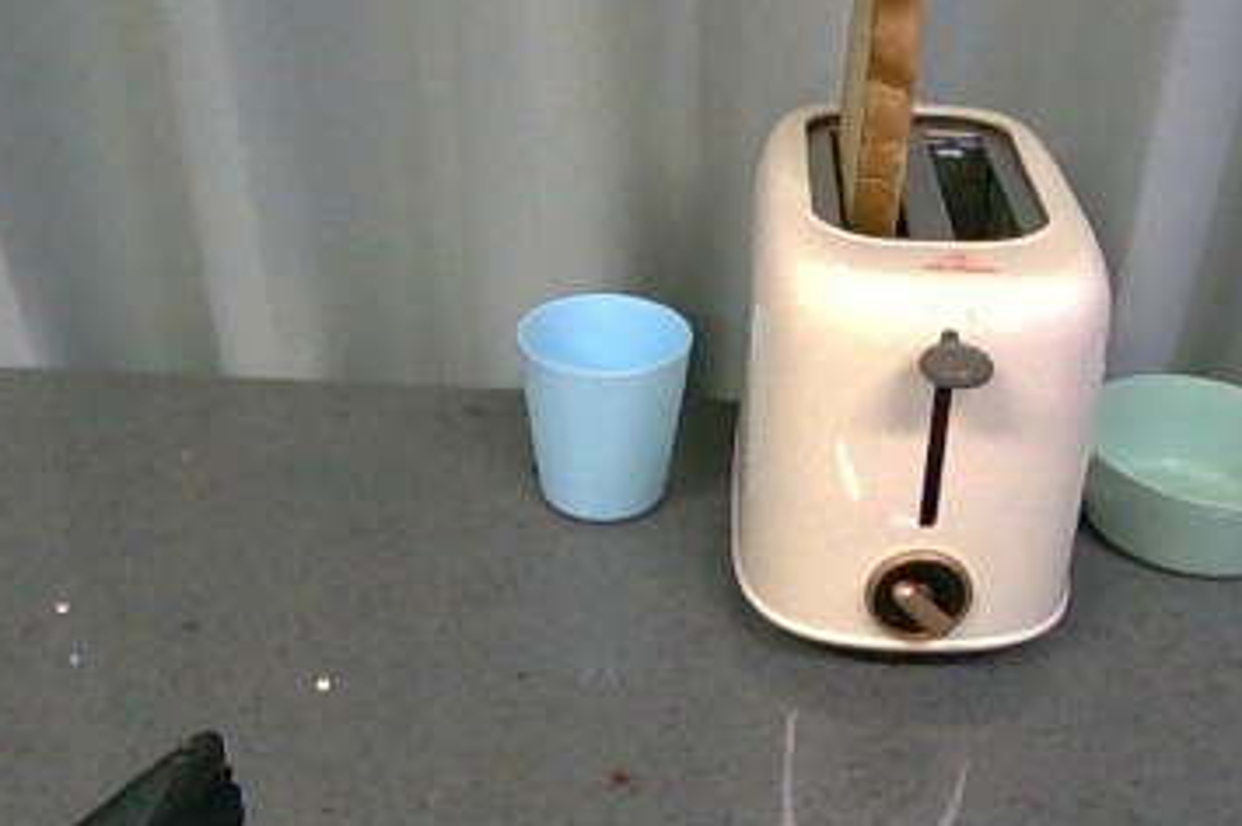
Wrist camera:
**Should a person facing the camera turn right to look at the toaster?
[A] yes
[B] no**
B

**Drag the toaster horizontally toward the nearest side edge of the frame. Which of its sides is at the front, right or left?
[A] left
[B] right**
B

